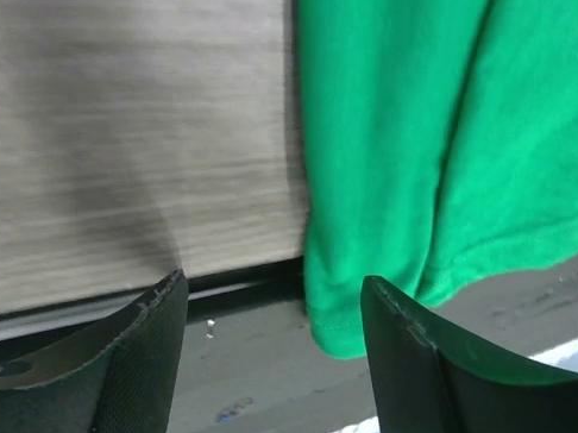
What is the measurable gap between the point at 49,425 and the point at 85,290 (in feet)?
0.278

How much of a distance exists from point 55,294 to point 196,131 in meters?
0.064

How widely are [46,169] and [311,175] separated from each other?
0.241 feet

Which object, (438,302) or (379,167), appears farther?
(438,302)

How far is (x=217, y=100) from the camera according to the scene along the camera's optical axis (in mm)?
126

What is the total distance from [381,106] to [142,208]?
0.076m

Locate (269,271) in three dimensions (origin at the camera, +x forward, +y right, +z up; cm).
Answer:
(17.0, -0.7, -2.0)

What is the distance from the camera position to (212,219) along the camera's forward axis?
0.146 metres

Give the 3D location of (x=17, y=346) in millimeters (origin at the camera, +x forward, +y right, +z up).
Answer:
(141, -83, -40)

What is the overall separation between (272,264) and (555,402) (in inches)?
4.95

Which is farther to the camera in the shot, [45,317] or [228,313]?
[228,313]

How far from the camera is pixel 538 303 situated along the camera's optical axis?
0.277 metres

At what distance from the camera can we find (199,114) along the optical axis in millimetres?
126

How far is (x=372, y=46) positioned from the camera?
129 millimetres

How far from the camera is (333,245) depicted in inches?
6.30

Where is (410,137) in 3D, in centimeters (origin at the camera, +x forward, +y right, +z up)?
(15.1, 3.9, 2.5)

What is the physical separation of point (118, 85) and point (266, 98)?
0.040 m

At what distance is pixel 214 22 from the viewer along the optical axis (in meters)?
0.115

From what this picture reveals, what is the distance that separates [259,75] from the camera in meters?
0.127

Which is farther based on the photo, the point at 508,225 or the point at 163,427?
the point at 508,225

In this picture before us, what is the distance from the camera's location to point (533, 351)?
1.021 ft

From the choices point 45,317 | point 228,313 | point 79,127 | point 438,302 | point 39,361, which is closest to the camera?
point 39,361

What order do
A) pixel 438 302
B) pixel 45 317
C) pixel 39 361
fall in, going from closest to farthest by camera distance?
pixel 39 361 < pixel 45 317 < pixel 438 302
